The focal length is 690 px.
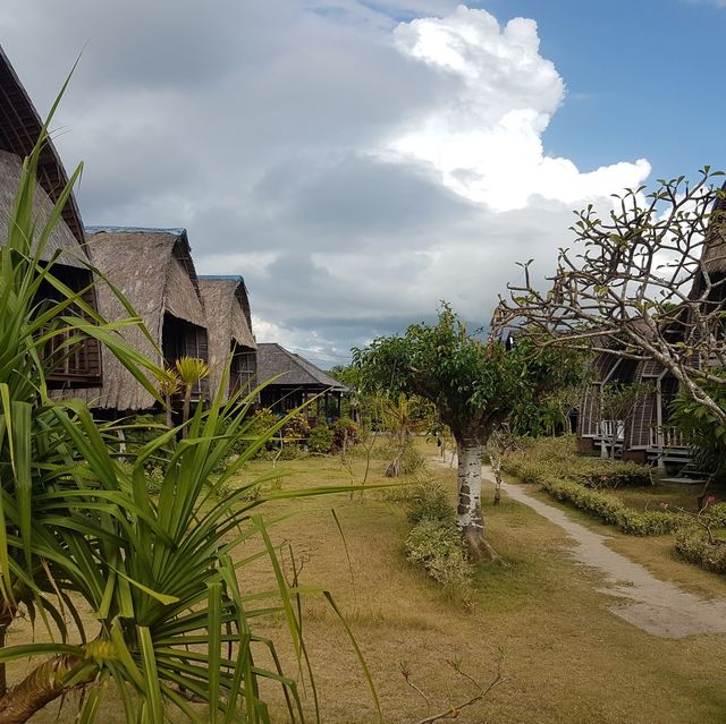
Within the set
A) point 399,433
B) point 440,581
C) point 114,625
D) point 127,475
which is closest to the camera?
point 114,625

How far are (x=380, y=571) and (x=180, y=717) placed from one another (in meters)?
4.66

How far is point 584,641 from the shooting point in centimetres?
734

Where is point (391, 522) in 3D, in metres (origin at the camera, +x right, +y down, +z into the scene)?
(0.53, 2.96, 12.66)

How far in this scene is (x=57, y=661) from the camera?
7.70 ft

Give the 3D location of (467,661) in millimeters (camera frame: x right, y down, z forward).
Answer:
(1009, 2879, 6625)

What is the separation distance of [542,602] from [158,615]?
745 cm

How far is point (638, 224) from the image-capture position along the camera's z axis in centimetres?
798

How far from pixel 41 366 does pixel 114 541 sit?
68 cm

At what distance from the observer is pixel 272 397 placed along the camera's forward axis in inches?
1378

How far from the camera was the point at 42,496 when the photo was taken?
86.7 inches

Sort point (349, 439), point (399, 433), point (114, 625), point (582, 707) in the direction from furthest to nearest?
point (349, 439), point (399, 433), point (582, 707), point (114, 625)

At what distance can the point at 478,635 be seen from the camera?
7418 millimetres

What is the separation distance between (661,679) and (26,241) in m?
6.49

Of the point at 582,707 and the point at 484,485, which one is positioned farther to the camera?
the point at 484,485

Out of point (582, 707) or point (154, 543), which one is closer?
point (154, 543)

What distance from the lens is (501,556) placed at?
10508 mm

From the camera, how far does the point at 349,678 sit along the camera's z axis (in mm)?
6188

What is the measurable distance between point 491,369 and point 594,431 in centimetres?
2018

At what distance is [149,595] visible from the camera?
221 centimetres

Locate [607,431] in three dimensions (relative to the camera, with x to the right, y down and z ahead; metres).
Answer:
(9.90, 2.80, 27.91)

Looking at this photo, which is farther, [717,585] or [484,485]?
[484,485]

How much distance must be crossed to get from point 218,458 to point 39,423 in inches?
25.0
